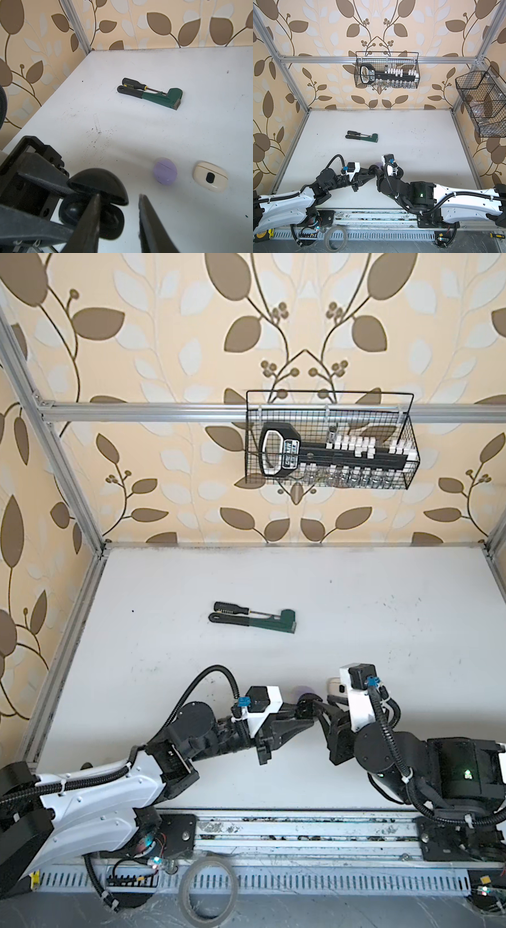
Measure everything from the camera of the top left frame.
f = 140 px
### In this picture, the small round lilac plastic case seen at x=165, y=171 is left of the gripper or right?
Right.

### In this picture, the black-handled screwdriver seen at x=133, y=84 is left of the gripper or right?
Right.

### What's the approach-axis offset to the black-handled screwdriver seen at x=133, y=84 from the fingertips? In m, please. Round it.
0.43 metres.

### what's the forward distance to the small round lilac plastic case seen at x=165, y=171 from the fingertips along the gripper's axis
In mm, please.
174 millimetres.

